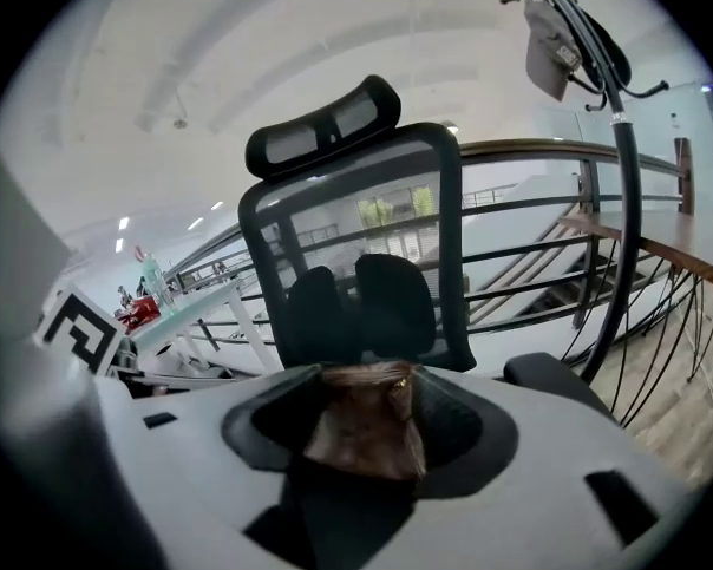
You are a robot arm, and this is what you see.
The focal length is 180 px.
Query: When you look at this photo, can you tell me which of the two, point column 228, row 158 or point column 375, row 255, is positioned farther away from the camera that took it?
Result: point column 228, row 158
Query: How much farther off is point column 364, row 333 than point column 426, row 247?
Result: approximately 0.057 m
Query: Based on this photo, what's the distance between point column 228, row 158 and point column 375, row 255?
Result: approximately 5.141 m
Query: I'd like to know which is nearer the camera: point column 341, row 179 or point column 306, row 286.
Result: point column 341, row 179
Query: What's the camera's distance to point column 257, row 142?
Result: approximately 0.320 m
